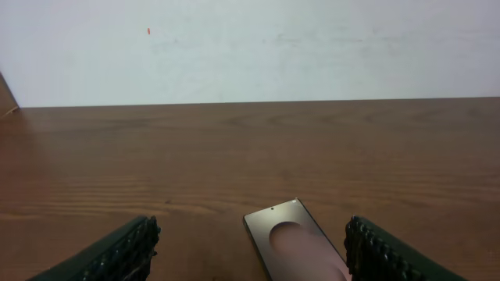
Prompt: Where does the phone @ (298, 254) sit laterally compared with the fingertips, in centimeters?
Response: right: 4.9 cm

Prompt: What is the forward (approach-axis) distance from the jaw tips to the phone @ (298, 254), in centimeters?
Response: about 11.5 cm

